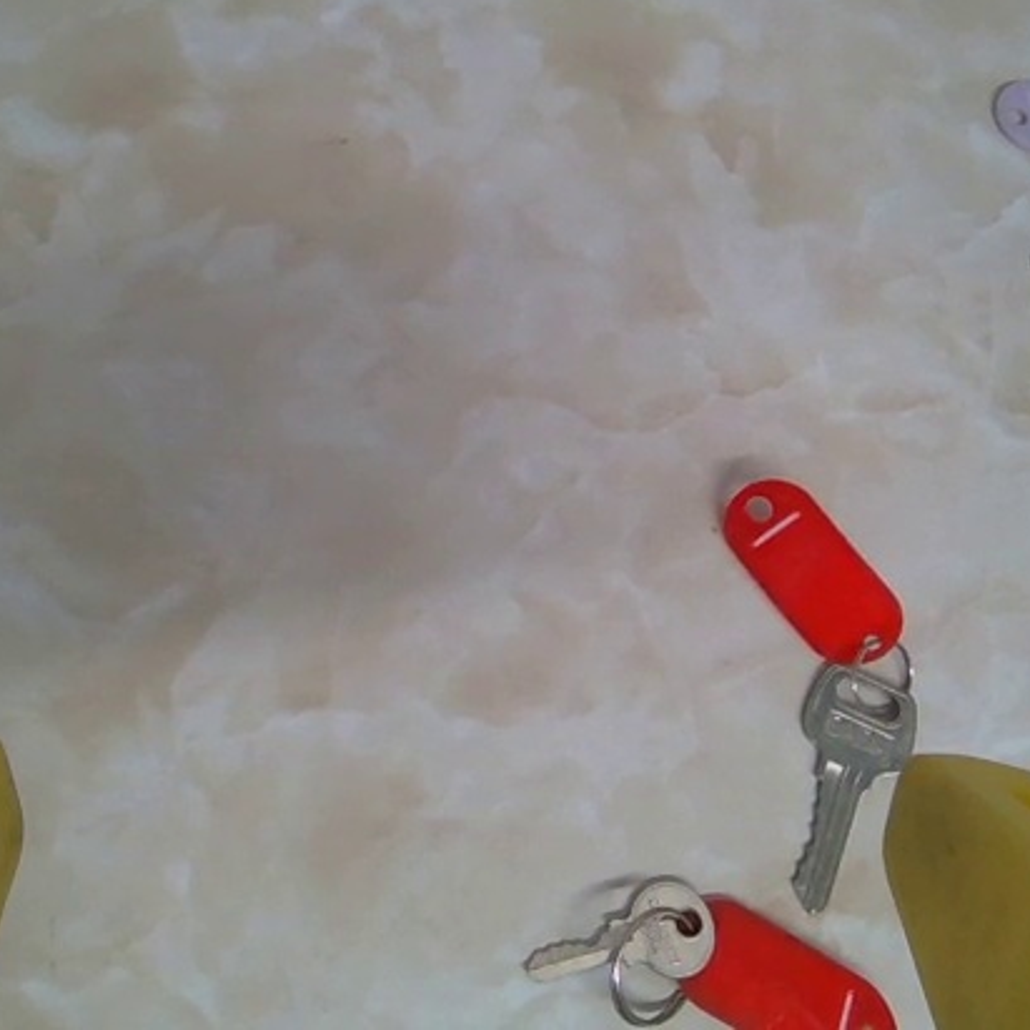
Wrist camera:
depth at the red key near (x=768, y=981):
20.1 centimetres
depth at the red tag near (x=783, y=540):
22.6 centimetres
width of the red tag near (x=783, y=540) in scene:
2.2 centimetres
straight-line distance the red key near (x=768, y=981) to the red tag near (x=783, y=540):
9.2 centimetres
longest side of the red tag near (x=783, y=540):
4.9 centimetres
